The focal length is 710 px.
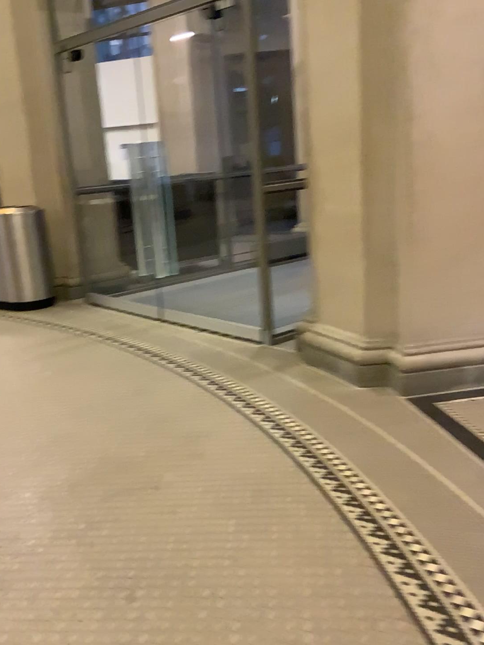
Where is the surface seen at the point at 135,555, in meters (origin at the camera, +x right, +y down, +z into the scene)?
(-0.39, 0.85, 2.56)

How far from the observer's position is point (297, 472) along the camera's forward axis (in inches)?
124

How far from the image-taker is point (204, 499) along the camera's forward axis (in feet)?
9.71

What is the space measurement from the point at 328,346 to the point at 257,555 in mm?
2078

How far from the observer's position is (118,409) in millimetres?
4053

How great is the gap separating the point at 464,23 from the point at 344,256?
1.39m

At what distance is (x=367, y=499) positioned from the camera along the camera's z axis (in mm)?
2873

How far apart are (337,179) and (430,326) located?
1002 mm

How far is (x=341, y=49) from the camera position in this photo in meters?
3.88

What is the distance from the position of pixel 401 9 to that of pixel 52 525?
299 cm

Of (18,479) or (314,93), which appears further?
(314,93)

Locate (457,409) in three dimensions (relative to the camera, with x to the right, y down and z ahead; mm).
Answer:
(1134, 458, 3753)

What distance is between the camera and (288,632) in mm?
2109

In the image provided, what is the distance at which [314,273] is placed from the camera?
14.7 ft

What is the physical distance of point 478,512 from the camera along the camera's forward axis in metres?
2.72

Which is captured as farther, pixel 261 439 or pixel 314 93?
pixel 314 93

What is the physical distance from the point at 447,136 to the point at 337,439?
5.66ft

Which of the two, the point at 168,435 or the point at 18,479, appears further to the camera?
the point at 168,435

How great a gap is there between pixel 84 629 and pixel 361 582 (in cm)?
90

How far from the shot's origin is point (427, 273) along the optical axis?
157 inches

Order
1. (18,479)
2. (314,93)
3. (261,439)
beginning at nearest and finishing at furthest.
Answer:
(18,479)
(261,439)
(314,93)

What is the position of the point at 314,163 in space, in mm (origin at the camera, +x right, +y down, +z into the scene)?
(436, -956, 4259)

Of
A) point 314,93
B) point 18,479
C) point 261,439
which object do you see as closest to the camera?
point 18,479
